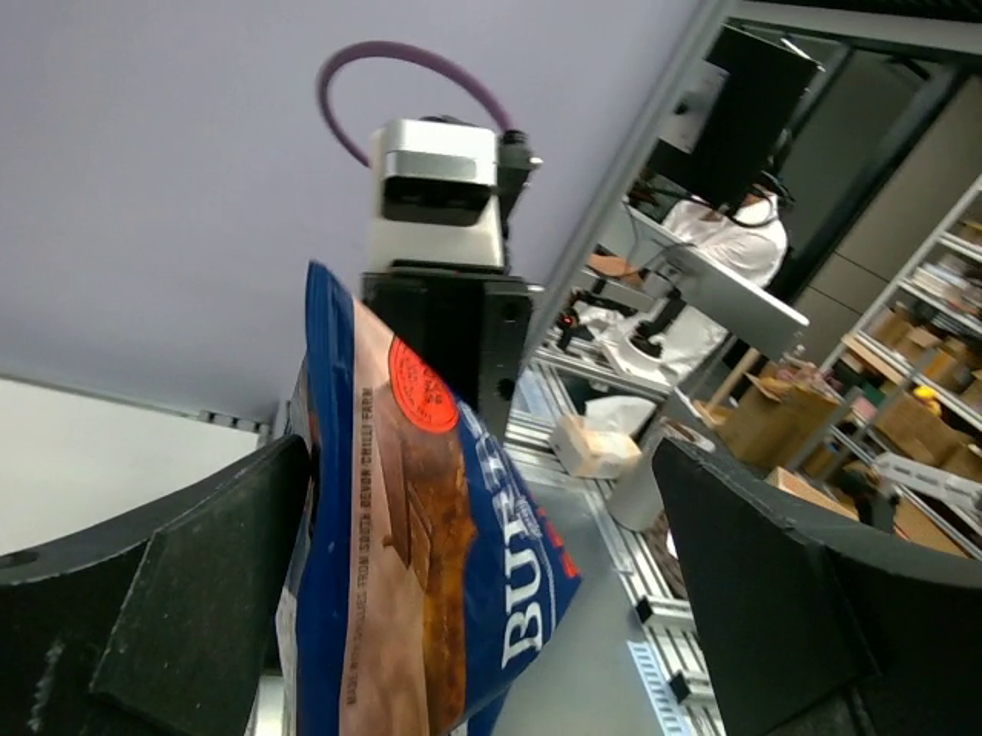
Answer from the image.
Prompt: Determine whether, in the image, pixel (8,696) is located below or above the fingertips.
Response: below

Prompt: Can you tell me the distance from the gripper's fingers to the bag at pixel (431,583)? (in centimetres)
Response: 3.4 cm

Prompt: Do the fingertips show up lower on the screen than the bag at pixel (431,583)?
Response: no

